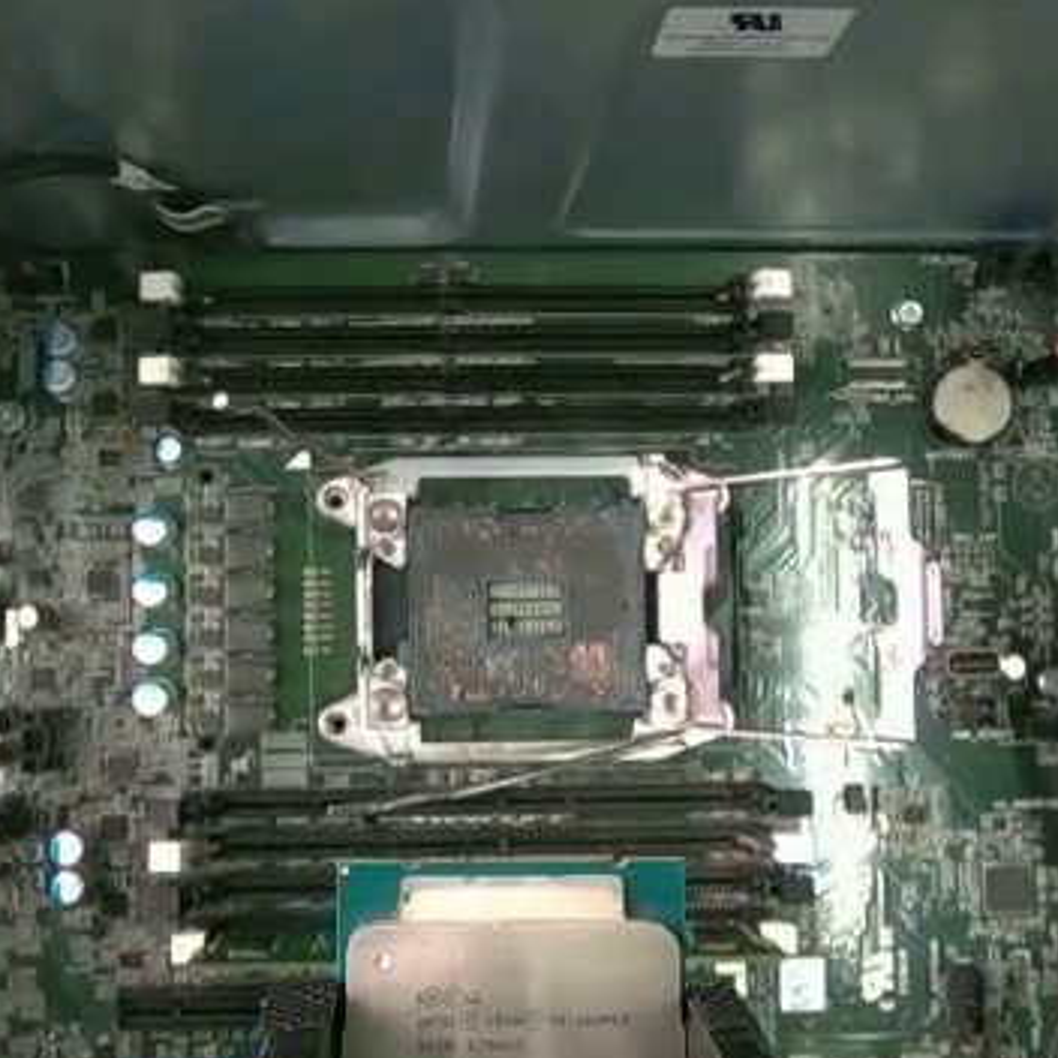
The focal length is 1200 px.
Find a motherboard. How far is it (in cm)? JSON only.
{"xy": [380, 557], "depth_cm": 29.7}
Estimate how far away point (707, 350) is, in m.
0.300
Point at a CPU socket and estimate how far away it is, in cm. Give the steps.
Position in the image: (536, 587)
Edge pixels: (360, 611), (709, 606)
Size in pixels = √((709 − 360)² + (611 − 606)²) = 349 px
Actual size ≈ 8.6 cm
Distance from the camera = focal length × actual size / size in pixels = 1200 × 8.6 / 349 = 29.6 cm
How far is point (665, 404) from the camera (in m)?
0.300
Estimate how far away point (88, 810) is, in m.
0.294
